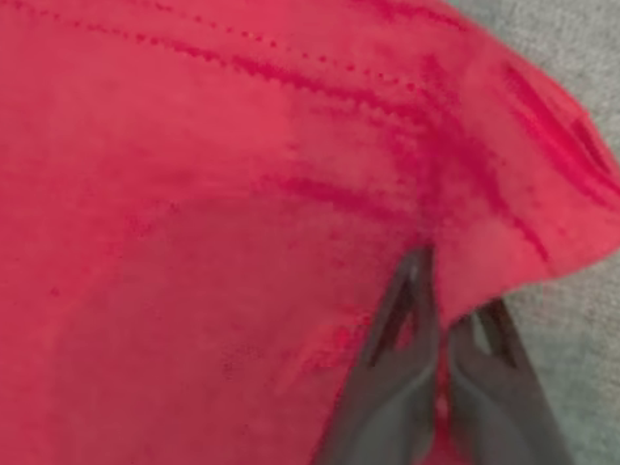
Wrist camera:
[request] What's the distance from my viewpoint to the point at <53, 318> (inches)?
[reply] 4.6 in
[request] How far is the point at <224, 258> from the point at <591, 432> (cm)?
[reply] 7.0 cm
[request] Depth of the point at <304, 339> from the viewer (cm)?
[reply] 11.0 cm
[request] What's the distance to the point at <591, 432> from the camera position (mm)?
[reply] 108 mm
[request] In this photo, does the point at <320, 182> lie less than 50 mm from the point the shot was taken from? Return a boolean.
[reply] False
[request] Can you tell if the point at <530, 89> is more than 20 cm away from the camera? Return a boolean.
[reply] False
